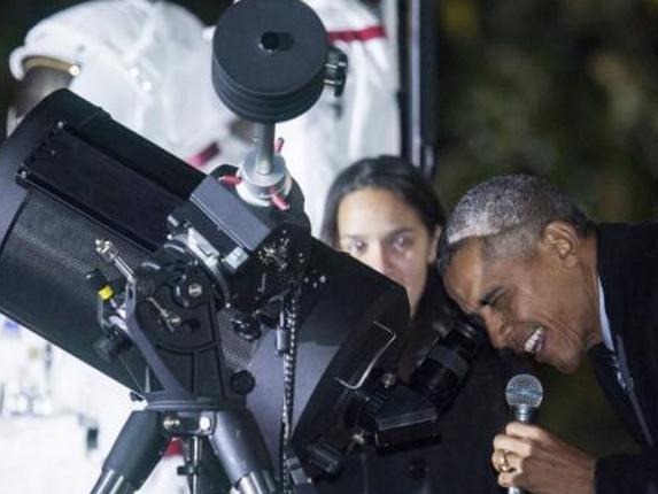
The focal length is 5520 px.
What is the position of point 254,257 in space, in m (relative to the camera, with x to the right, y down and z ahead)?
(-0.14, 0.02, 10.20)

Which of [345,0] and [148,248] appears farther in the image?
[345,0]

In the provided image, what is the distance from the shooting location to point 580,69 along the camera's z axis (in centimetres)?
2367

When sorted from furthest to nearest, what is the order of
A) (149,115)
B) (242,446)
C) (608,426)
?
(608,426), (149,115), (242,446)

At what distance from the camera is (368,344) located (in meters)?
10.9

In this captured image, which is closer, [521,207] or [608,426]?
[521,207]

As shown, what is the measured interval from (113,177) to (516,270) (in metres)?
1.42

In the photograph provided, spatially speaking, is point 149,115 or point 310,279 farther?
point 149,115

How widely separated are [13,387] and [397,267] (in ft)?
5.03

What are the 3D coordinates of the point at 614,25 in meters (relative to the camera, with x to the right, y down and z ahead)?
(1.20, -0.93, 23.20)

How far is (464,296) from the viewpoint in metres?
12.0

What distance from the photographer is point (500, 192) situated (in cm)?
1214

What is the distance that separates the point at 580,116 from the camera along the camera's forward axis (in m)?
23.3

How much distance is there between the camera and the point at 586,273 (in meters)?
11.9

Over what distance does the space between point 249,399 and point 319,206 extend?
13.4ft

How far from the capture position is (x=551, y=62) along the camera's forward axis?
23.5 metres

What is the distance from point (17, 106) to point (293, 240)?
437cm

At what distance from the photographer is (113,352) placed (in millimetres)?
10345

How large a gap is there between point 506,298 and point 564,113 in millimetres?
11332

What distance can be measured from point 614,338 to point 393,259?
7.04 ft

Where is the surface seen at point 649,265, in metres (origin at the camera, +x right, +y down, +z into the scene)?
(0.66, 0.04, 11.30)

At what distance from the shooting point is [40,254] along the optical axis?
35.7ft

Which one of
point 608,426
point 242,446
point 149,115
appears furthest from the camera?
point 608,426
